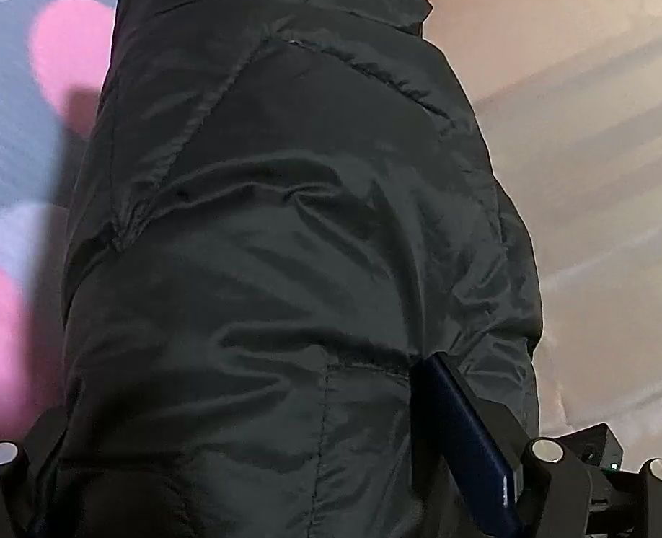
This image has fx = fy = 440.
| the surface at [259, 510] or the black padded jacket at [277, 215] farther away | the black padded jacket at [277, 215] |
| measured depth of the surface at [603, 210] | 0.800 m |
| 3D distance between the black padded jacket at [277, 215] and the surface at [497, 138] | 1.037 m |
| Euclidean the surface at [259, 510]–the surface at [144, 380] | 0.032 m |
